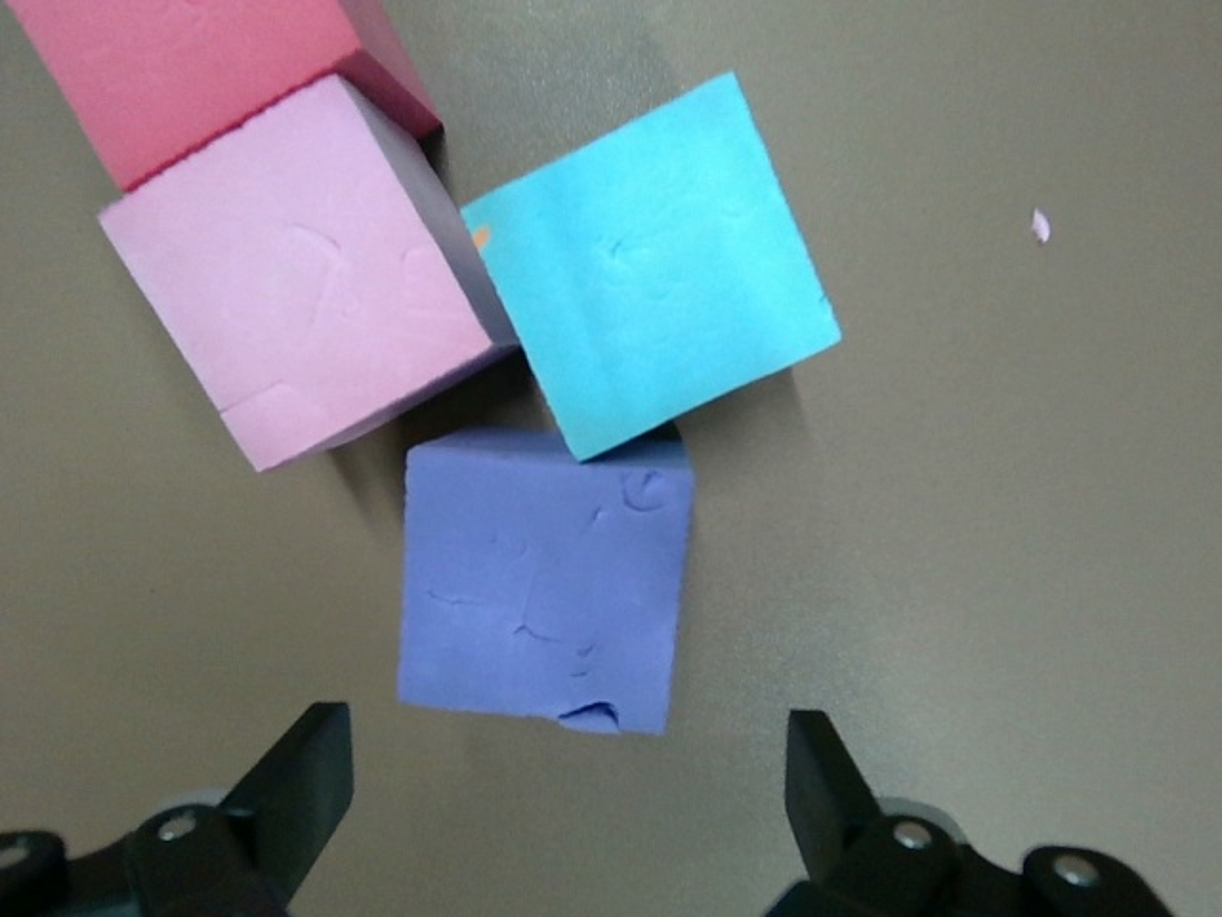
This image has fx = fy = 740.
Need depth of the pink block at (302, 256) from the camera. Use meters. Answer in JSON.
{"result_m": 0.153}
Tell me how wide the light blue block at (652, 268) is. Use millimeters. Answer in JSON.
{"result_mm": 60}
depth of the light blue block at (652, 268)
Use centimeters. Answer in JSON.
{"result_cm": 15.3}
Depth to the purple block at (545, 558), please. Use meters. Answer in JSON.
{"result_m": 0.164}
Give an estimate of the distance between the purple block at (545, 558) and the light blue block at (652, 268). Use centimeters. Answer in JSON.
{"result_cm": 6.6}
